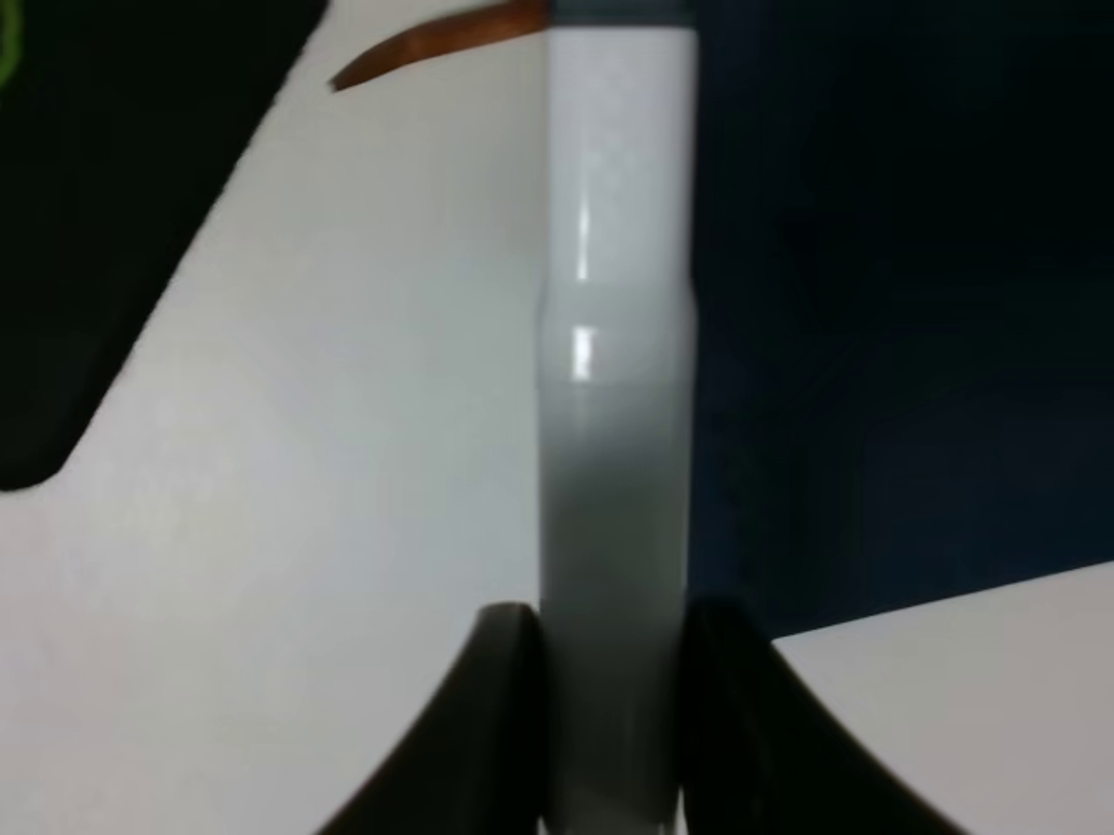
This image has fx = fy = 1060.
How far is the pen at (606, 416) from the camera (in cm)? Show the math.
Real span ~ 1.5 cm
Edges: (538, 416), (691, 417)
Span in pixels = sqrt((691 - 538)**2 + (417 - 416)**2) = 153 px
Depth = focal length * real span / span in pixels = 1060 * 1.5 / 153 = 10.4 cm
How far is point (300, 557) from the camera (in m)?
0.245
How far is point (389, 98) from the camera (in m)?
0.221
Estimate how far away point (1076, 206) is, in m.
0.225
